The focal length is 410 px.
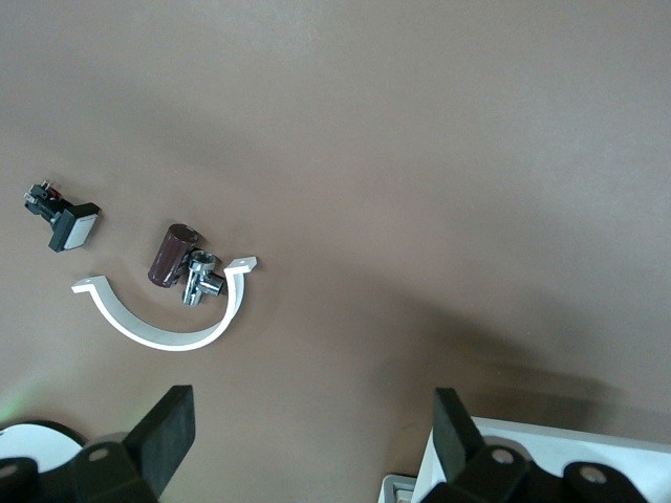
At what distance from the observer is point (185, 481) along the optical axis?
1.820 ft

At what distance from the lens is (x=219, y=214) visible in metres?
0.40

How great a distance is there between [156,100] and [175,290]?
193 mm

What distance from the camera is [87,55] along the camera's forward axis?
0.35 metres

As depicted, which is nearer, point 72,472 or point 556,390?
point 72,472

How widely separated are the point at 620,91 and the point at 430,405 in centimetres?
35.7

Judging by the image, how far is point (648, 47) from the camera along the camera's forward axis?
31.3 centimetres

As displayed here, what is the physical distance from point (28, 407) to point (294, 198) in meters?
0.46

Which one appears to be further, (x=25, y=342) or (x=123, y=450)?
(x=25, y=342)

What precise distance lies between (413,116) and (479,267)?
158 millimetres

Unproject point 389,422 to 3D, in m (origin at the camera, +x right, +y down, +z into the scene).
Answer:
(0.060, 0.199, 0.482)

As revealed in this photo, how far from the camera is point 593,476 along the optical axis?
95 millimetres

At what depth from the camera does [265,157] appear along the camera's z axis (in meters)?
0.37

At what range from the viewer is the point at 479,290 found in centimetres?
40.6

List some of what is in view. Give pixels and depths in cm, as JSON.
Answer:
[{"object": "small white-faced switch", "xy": [66, 221], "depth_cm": 38.3}, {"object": "brown cylinder", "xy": [170, 254], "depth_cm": 39.3}, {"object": "metal fitting", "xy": [199, 281], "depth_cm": 41.0}, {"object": "white curved clip", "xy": [170, 341], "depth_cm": 44.8}]

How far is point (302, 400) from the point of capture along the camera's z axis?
481 millimetres

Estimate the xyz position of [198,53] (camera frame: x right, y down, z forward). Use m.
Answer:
(-0.120, -0.172, 0.344)

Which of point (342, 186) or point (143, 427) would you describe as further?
point (342, 186)
